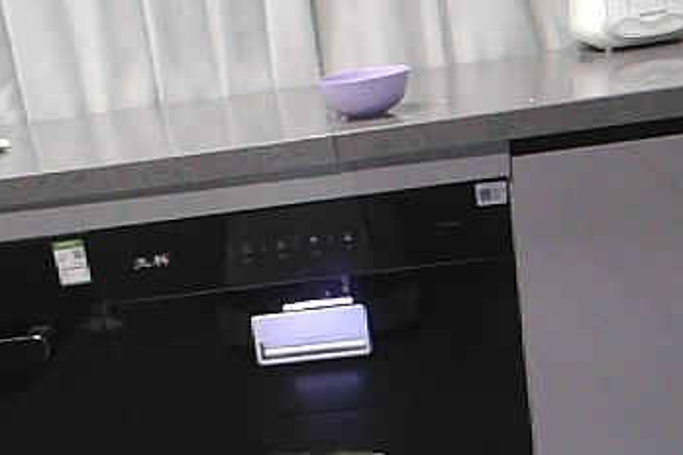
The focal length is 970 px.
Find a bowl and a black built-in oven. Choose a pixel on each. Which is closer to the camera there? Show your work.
Bowl: at (362, 93), depth ≈ 130.7 cm
Black built-in oven: at (18, 430), depth ≈ 144.2 cm
Depths: 130.7 < 144.2
Answer: bowl
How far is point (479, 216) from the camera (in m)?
1.299
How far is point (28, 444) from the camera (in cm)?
144.8
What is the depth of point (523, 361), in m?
1.362
